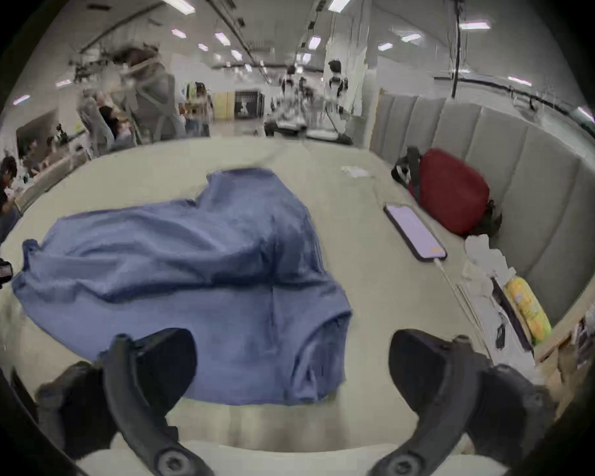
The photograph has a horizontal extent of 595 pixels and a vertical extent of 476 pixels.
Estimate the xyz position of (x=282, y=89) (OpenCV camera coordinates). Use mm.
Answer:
(-260, -2762, 2738)

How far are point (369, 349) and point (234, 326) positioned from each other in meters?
0.127

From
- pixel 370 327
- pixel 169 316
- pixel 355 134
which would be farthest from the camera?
pixel 355 134

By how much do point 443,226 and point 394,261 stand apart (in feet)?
0.803

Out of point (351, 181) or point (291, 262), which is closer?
point (291, 262)

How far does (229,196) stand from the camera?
304 millimetres

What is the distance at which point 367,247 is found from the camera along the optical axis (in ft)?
0.870

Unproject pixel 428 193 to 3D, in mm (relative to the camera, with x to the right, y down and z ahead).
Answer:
(331, -113, 384)

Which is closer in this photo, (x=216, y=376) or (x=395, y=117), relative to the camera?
(x=216, y=376)

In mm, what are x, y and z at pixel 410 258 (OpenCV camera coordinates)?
(177, 32, 257)

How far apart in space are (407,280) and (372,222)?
13.2cm

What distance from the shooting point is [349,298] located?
19.3 centimetres

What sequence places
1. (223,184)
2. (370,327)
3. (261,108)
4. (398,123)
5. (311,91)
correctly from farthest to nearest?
(261,108)
(311,91)
(398,123)
(223,184)
(370,327)

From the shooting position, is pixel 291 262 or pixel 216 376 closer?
pixel 216 376

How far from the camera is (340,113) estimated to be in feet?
7.915

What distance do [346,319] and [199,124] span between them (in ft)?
5.733

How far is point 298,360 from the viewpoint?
12.3cm

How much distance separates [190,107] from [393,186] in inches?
59.60

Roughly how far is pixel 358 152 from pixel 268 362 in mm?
921

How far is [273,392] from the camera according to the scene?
4.18 inches

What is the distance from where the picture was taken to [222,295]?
0.564ft

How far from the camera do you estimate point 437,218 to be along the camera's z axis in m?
0.369

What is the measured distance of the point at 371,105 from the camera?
2.265 meters
